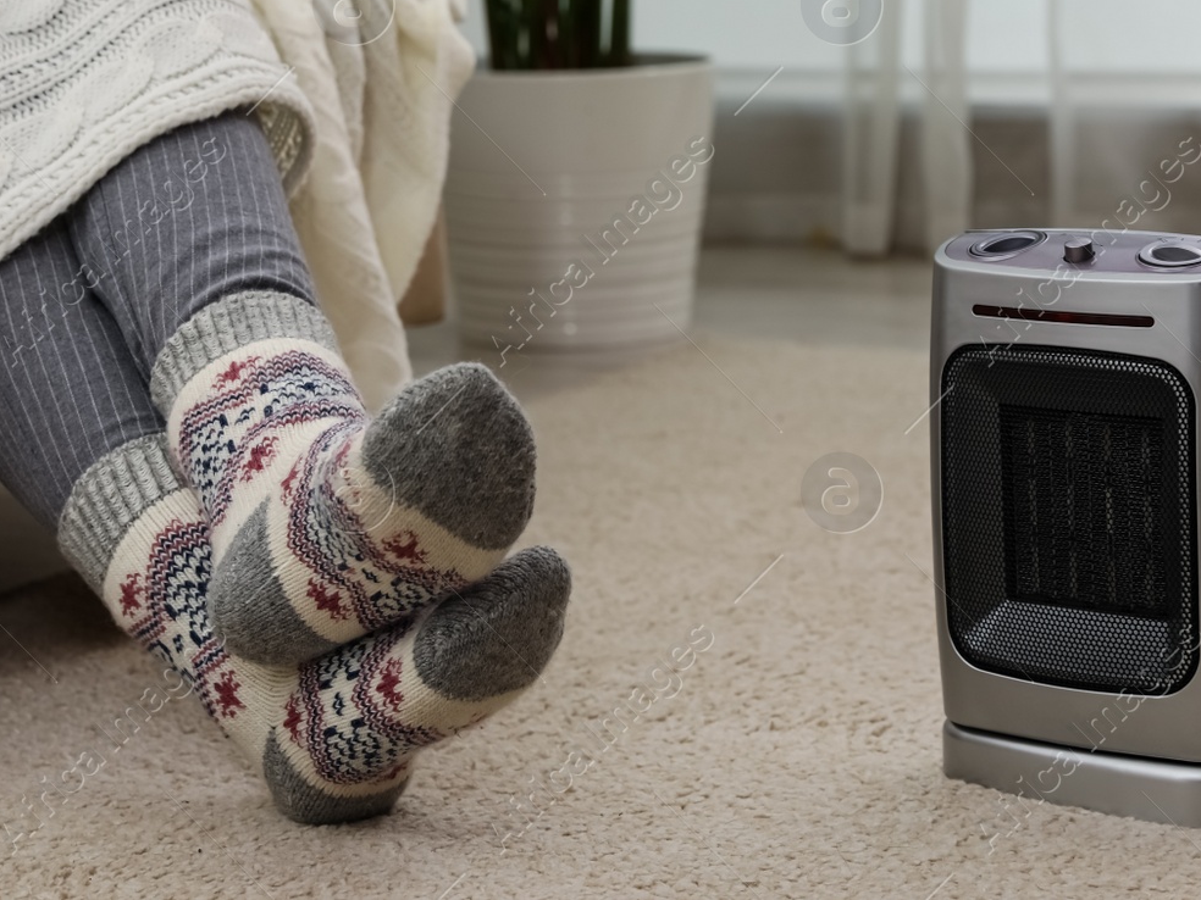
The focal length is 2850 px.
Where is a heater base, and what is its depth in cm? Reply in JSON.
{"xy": [1144, 779], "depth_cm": 150.7}
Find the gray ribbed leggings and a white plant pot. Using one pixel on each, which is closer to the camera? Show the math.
Gray ribbed leggings: pixel (109, 305), depth: about 154.6 cm
White plant pot: pixel (581, 204), depth: about 287.7 cm
Compare the depths: 154.6 < 287.7
Answer: gray ribbed leggings
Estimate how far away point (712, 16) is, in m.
3.735
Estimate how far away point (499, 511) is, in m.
1.325
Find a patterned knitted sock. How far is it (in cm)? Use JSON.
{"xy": [335, 694], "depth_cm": 142.6}
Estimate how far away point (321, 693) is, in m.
1.432
